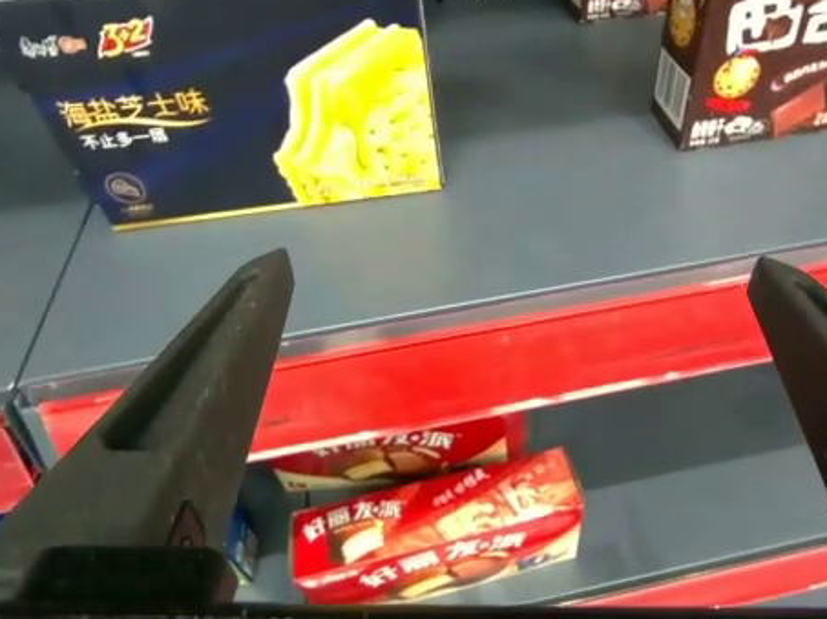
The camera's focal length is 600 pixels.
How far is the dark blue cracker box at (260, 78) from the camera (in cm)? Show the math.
True size ≈ 15.7 cm
Edge pixels: (33, 103), (427, 60)
Size in pixels = sqrt((427 - 33)^2 + (103 - 60)^2) = 396 px
Depth = focal length * true size / size in pixels = 600 * 15.7 / 396 = 23.8 cm
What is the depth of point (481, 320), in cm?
23.6
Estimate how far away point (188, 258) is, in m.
0.26
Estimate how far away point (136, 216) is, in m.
0.28
